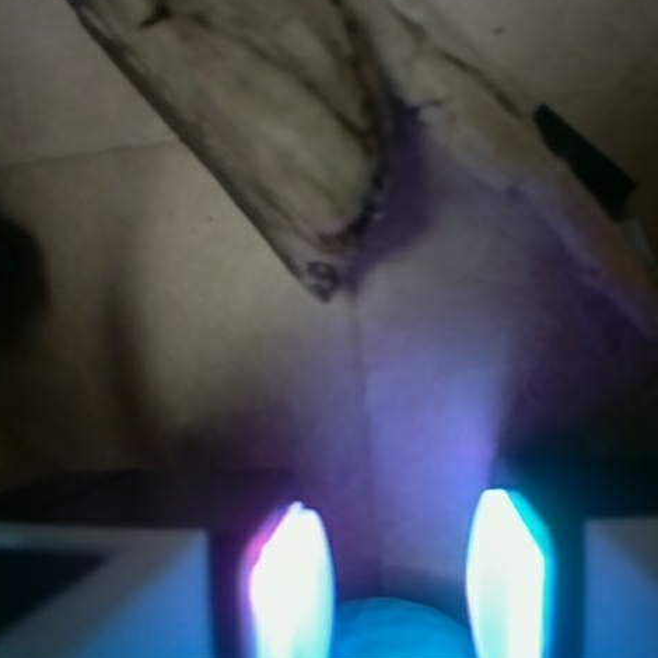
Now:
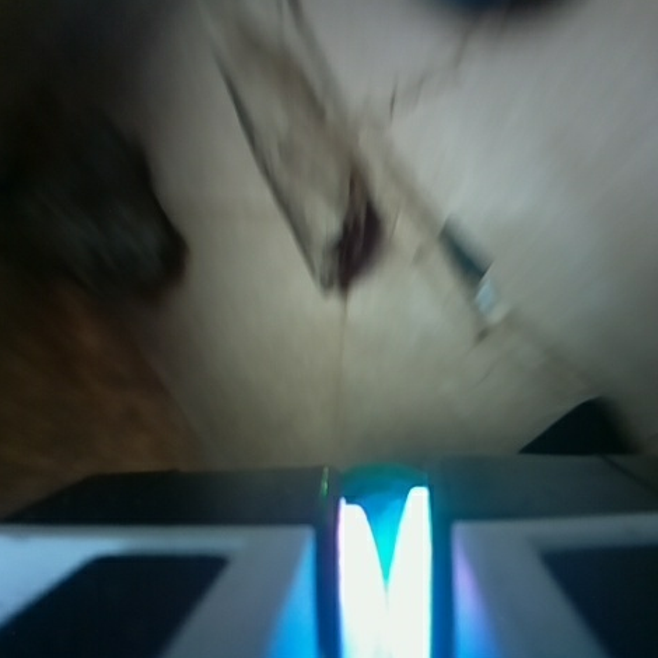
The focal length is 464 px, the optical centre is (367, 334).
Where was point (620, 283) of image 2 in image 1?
out of view
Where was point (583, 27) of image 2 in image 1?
out of view
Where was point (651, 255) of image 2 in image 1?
out of view
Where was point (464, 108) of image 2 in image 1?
out of view
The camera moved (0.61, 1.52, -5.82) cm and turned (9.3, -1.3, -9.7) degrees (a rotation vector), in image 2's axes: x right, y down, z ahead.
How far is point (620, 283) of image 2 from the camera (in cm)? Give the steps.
Match in image 1: out of view, so can't triangulate
Depth by eye: about 8.4 cm
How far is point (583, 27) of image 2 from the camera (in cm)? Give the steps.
Match in image 1: out of view, so can't triangulate
Depth by eye: about 7.8 cm
